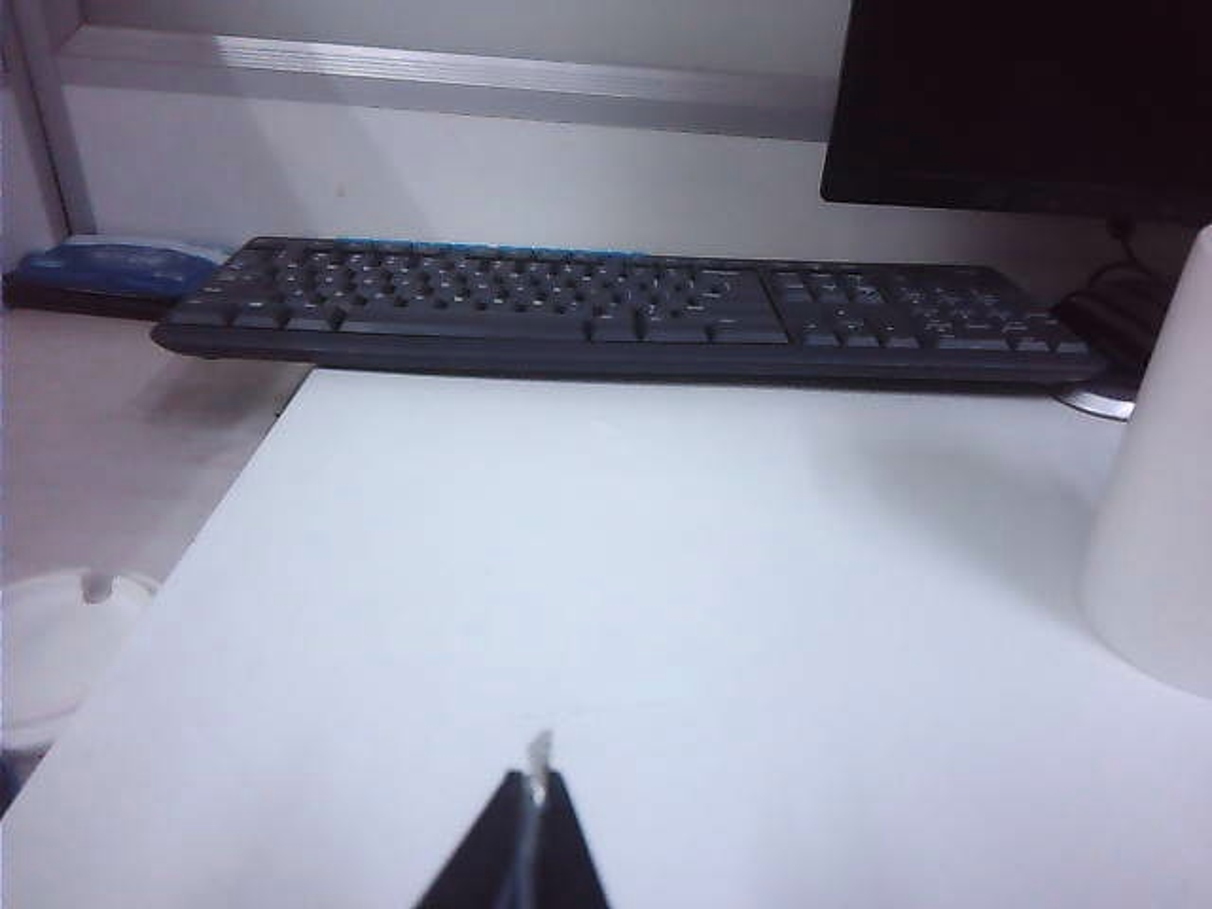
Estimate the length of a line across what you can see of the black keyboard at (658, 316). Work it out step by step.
True span ≈ 42.6 cm
Endpoints: (187, 297), (1073, 334)
Span in pixels = √((1073 - 187)² + (334 - 297)²) = 887 px
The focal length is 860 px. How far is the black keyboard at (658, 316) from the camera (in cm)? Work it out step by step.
Distance from the camera = focal length · true span / span in pixels = 860 · 42.6 / 887 = 41.3 cm
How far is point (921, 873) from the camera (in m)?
0.204
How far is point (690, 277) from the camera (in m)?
0.473
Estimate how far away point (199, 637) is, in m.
0.252
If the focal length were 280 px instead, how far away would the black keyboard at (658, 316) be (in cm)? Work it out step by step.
Distance from the camera = focal length · true span / span in pixels = 280 · 42.6 / 887 = 13.4 cm
